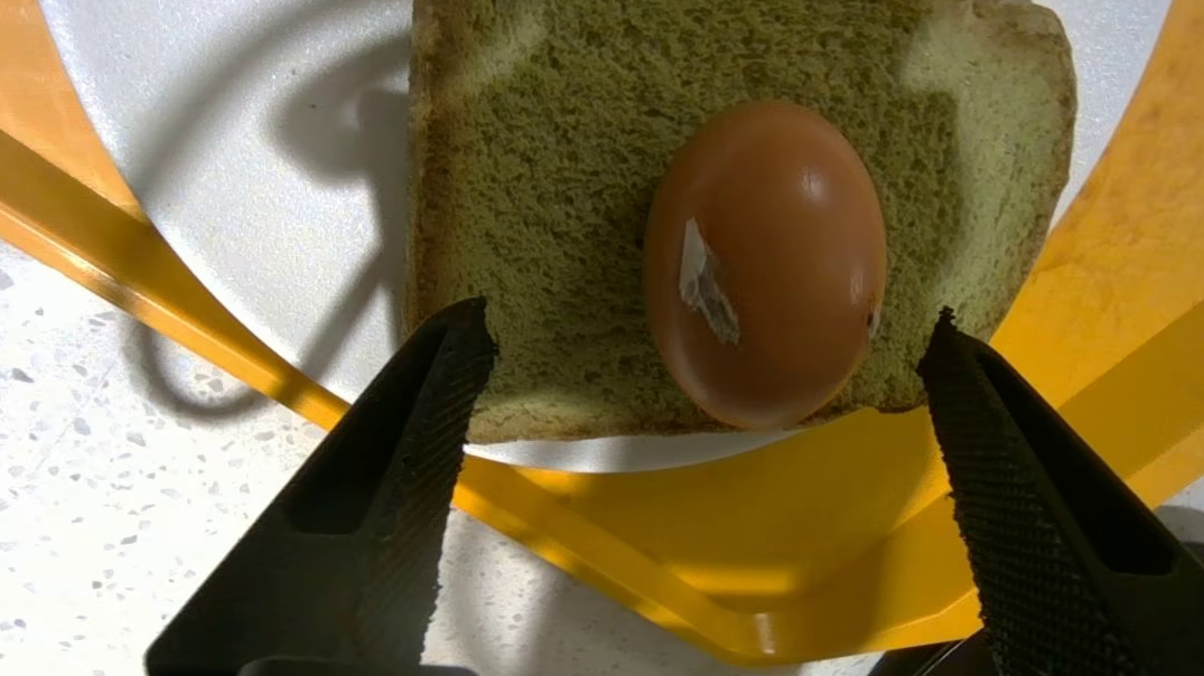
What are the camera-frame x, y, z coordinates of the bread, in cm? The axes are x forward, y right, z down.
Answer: (12.8, -1.6, -3.6)
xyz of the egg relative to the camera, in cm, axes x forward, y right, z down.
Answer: (10.7, 1.9, -1.7)
